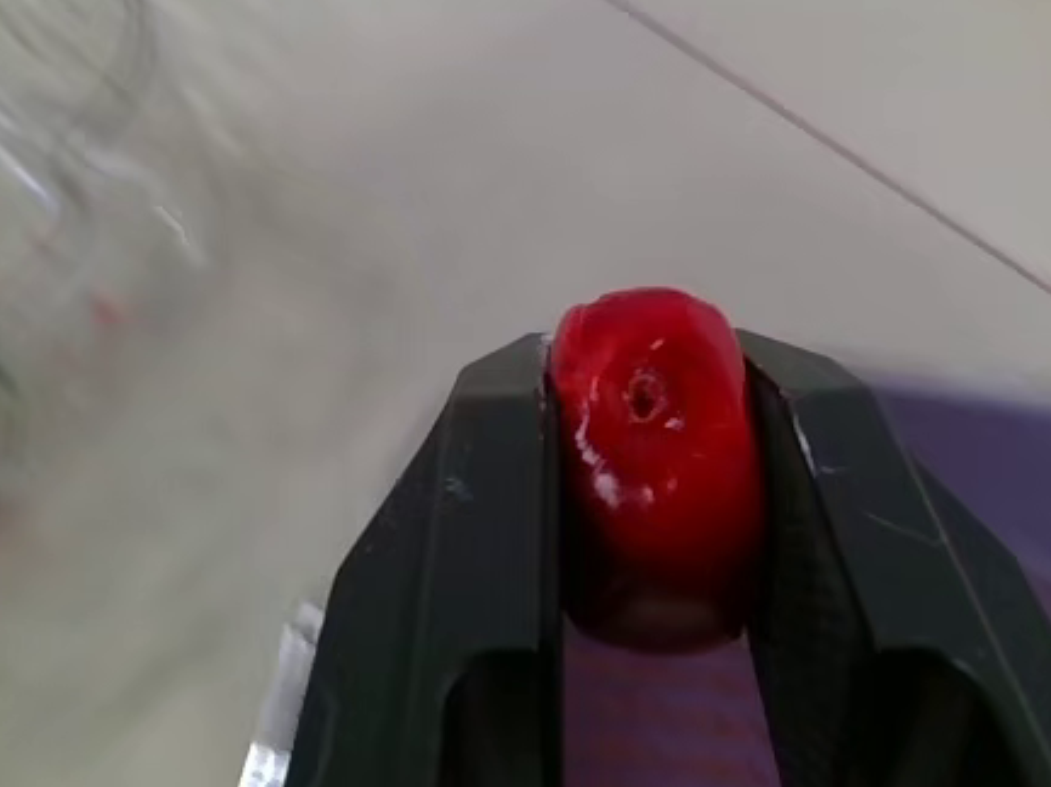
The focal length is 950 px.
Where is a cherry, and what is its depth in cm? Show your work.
Pixel: (654, 445)
Edge pixels: (646, 290), (673, 651)
Size in pixels = √((673 − 646)² + (651 − 290)²) = 362 px
True size ≈ 2.9 cm
Distance from the camera = focal length × true size / size in pixels = 950 × 2.9 / 362 = 7.6 cm
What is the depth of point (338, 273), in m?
0.246
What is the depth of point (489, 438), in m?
0.070
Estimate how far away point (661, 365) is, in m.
0.075
